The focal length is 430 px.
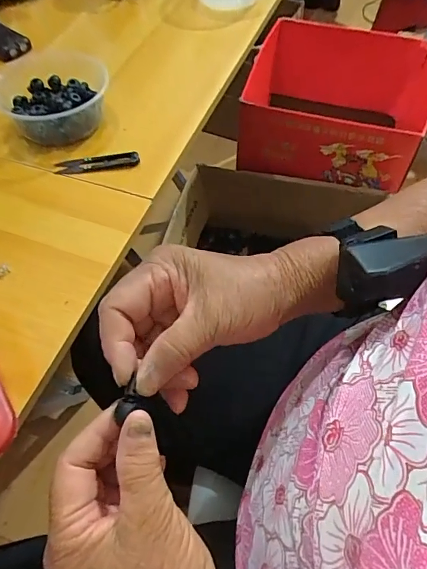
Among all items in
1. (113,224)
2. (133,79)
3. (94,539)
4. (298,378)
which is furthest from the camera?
(133,79)

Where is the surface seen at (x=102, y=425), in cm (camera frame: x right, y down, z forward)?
(-6.1, 7.8, 23.4)

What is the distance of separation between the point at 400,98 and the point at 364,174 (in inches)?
13.87

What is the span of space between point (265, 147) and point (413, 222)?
2.167 feet

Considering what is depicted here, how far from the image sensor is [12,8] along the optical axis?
0.717m

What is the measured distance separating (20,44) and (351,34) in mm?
712

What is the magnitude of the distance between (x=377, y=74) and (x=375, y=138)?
33.2 centimetres

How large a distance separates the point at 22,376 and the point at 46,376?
2.1 centimetres

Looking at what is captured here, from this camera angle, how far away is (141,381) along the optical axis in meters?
0.232

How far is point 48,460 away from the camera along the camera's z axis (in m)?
0.831

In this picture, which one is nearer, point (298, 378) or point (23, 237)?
point (298, 378)

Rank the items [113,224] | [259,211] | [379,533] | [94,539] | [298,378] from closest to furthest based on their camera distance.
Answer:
[379,533] < [94,539] < [298,378] < [113,224] < [259,211]

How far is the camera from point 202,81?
80.4 centimetres

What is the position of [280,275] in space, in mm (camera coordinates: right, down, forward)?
(41, -6, 264)

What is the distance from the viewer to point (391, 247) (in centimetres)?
25.3

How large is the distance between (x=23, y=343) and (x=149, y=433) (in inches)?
8.83

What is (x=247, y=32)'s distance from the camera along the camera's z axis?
2.365ft

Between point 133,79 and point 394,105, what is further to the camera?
point 394,105

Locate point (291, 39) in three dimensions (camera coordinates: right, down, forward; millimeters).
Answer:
(184, -577, 1038)

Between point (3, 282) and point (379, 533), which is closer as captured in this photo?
point (379, 533)

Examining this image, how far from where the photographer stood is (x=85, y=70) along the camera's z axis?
571mm

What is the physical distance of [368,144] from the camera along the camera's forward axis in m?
0.839

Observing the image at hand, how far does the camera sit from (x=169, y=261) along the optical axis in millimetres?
252
